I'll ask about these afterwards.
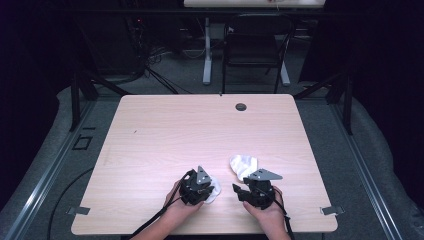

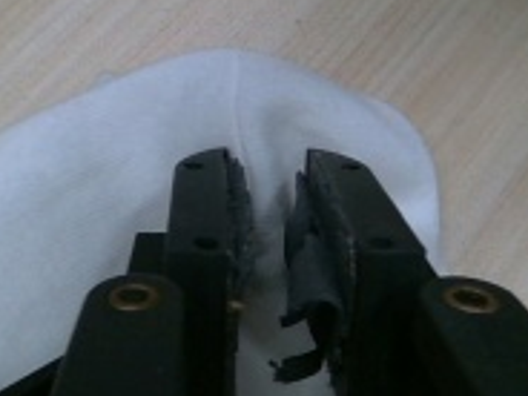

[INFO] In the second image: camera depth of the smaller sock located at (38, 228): 9.2cm
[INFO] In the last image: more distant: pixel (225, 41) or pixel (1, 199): pixel (225, 41)
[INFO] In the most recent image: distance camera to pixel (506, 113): 13.4cm
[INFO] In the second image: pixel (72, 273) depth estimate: 9.3cm
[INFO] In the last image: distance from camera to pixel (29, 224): 9.2cm
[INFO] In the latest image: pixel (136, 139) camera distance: 9.9cm
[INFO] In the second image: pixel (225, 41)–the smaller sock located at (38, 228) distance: 6.6cm
